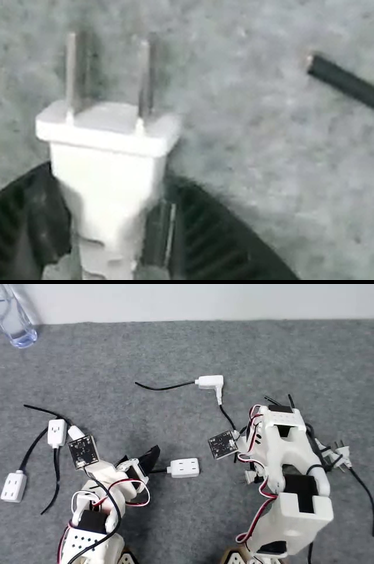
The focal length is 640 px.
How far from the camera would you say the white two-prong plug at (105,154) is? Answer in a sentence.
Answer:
The camera depth at the white two-prong plug at (105,154) is 10.9cm.
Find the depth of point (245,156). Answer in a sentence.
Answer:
Point (245,156) is at a depth of 11.9cm.
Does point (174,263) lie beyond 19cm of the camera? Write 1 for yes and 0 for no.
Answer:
0
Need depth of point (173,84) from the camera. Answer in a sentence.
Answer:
In camera coordinates, point (173,84) has a depth of 11.4cm.
